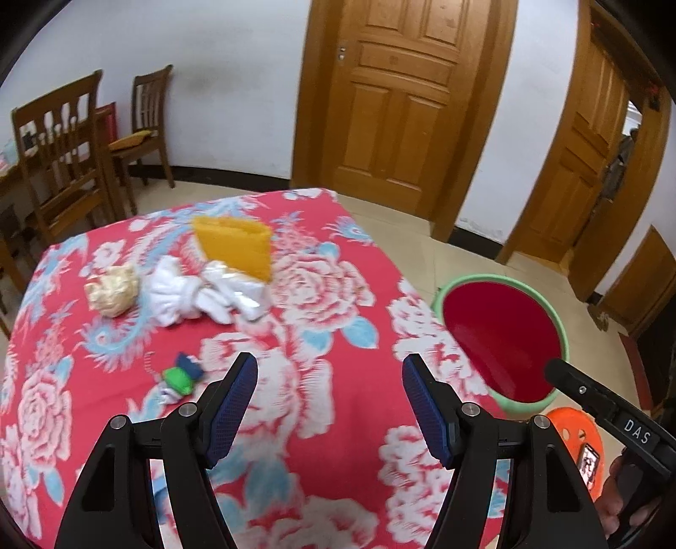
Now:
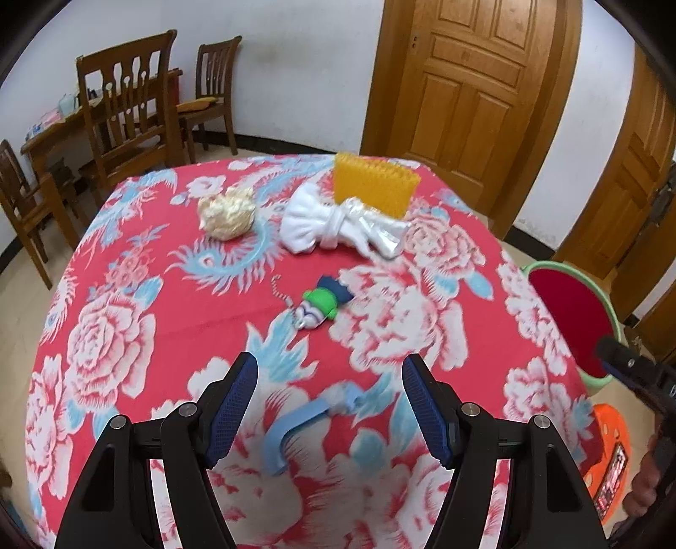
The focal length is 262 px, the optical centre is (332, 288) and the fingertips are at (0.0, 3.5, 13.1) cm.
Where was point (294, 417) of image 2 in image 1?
[159, 483]
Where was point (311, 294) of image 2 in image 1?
[168, 372]
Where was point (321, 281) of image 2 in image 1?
[178, 358]
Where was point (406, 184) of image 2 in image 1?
[258, 240]
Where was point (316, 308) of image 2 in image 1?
[171, 387]
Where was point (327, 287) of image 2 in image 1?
[180, 366]
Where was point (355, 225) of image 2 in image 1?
[218, 290]
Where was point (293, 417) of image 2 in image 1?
[159, 485]
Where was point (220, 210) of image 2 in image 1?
[99, 295]
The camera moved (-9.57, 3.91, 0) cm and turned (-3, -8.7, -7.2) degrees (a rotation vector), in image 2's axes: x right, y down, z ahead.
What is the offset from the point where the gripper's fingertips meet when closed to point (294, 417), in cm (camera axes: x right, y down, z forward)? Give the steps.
Same point in image 1: (159, 483)
Lens distortion: too large to triangulate
Depth ≈ 13.7 cm
Right of the camera ≈ -2.2 cm
Down from the camera ≈ 7.4 cm
Offset = (right, down, depth) − fingertips = (-2.2, 7.4, 13.7) − (0.0, 3.5, 13.1) = (-2.2, 3.9, 0.6) cm
Is that point where the fingertips would close? no
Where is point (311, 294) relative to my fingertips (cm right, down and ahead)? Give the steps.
Same point in image 1: (168, 372)
Lens distortion: too large to triangulate
Depth ≈ 19.5 cm
Right of the camera = (x − centre x) × depth / focal length = (311 − 332) × 19.5 / 262 = -1.6 cm
Down from the camera = (y − centre y) × depth / focal length = (294 − 288) × 19.5 / 262 = 0.4 cm
Offset = (right, down, depth) − fingertips = (-1.6, 0.4, 19.5) − (0.0, 3.5, 13.1) = (-1.6, -3.1, 6.4) cm
Is that point where the fingertips would close? no
